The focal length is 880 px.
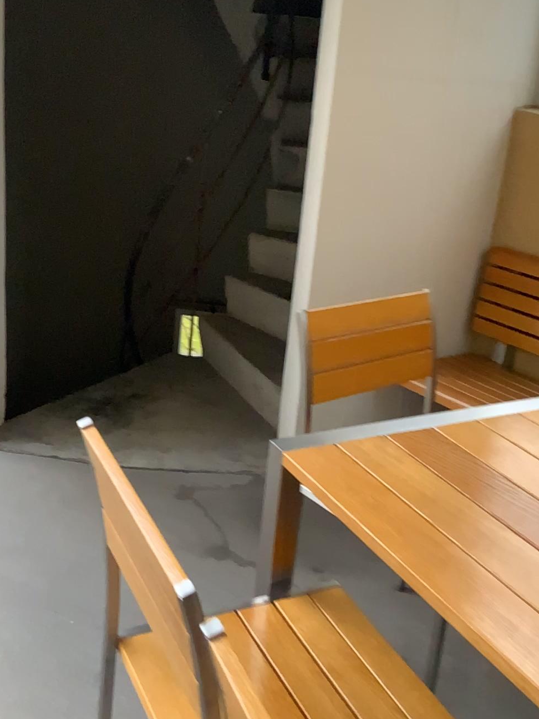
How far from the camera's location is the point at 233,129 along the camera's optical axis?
4.04 metres

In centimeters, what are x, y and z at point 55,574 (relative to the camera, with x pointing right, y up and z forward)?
(-57, -57, 238)

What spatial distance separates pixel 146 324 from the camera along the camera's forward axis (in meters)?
4.01

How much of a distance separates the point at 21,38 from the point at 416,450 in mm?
3754

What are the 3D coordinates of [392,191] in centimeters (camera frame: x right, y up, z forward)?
(39, 53, 280)

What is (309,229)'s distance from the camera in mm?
2718

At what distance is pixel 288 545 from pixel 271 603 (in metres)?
0.11

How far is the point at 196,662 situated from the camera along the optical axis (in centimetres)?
110

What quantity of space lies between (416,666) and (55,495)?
1170 mm

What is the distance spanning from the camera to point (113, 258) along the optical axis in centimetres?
387

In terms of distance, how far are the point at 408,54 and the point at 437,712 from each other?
75.4 inches

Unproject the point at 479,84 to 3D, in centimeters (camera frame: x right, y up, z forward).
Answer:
(69, 90, 286)

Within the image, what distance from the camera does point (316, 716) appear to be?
1.40 meters

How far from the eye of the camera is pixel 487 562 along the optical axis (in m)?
1.33

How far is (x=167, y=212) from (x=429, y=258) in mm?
1381

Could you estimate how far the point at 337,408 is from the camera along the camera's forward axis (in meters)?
2.31

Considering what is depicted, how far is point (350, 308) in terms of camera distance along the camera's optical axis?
2160mm
